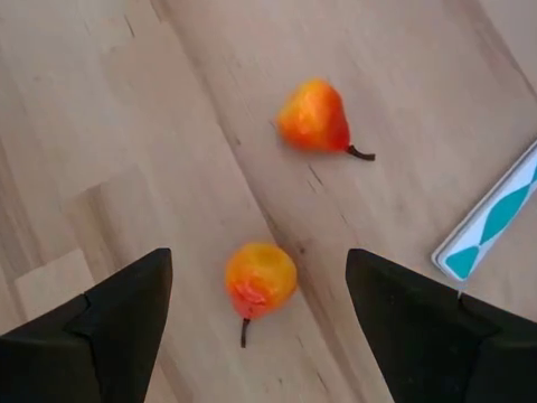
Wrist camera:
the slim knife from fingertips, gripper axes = right by 4.4 inches, up by 0.3 inches and forward by 1.9 inches
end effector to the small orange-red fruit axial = 1.3 inches
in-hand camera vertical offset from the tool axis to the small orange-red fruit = down by 1.0 inches
